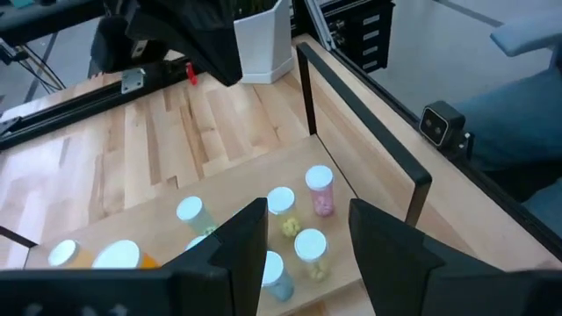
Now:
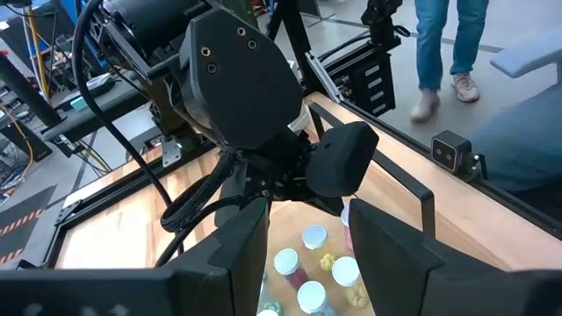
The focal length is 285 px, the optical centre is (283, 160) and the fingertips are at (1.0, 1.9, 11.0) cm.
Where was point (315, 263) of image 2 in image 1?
[277, 228]
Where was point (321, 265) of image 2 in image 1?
[283, 230]
